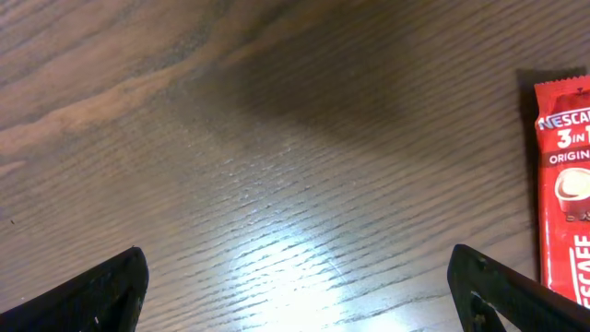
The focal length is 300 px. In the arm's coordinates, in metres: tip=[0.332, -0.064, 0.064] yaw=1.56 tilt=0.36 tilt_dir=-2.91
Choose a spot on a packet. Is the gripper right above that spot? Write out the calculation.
Packet: at (562, 124)
Spot straight below the gripper: (304, 216)
Gap right in the picture ~ 0.122 m
Gap up in the picture ~ 0.050 m
Picture right, in the arm's axes = (cos(yaw), sin(yaw)) = (cos(1.56), sin(1.56)) = (0.011, 1.000)
Picture up, in the arm's axes = (-sin(yaw), cos(yaw)) = (-1.000, 0.011)
Move = gap right * picture right + gap up * picture up = 0.122 * (0.011, 1.000) + 0.050 * (-1.000, 0.011) = (-0.049, 0.123) m
New position = tip + move = (0.332, -0.064) + (-0.049, 0.123) = (0.283, 0.059) m
Length of the move = sqrt((-0.049)**2 + 0.123**2) = 0.132 m
Lined up (within 0.02 m)? 0.132 >= 0.02, so no
